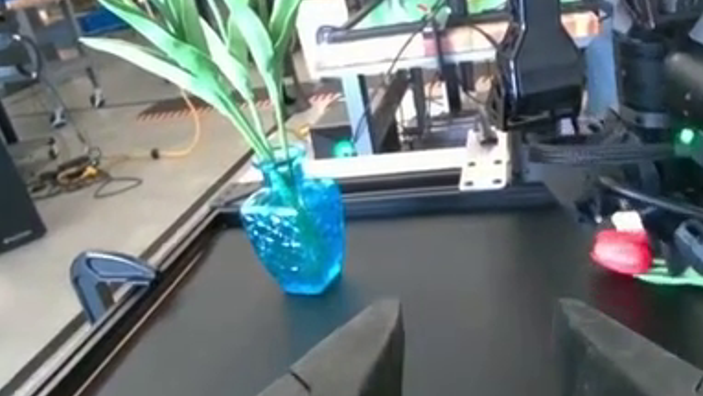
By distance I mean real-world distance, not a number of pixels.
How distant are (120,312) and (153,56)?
237mm

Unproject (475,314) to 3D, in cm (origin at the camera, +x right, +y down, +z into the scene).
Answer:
(9.9, 9.2, 46.2)

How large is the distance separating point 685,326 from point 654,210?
0.093 metres

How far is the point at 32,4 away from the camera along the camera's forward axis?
479.2cm

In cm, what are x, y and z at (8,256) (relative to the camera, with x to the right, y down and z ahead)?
(-167.6, 29.7, 316.0)

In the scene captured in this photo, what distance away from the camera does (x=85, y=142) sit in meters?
4.583

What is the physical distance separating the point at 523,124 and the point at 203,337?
14.08 inches

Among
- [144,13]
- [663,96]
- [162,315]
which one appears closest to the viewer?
[663,96]

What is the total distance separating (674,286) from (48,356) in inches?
90.10

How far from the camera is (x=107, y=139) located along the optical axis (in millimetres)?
4751

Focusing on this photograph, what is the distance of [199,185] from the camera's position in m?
3.567

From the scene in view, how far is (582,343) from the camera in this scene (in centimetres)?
8.3

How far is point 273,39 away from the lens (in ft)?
1.427

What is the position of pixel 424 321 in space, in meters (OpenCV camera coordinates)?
(0.059, 0.098, 0.467)

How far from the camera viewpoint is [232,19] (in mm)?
423

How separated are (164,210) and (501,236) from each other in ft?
9.763

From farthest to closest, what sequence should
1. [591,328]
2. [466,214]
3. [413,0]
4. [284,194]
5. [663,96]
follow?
[413,0] → [466,214] → [284,194] → [663,96] → [591,328]

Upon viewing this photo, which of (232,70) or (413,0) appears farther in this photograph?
(413,0)

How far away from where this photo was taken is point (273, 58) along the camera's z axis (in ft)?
1.441

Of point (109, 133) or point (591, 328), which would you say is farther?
point (109, 133)

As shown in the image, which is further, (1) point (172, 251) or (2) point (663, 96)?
(1) point (172, 251)

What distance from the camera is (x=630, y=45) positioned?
330mm

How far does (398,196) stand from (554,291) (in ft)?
0.766
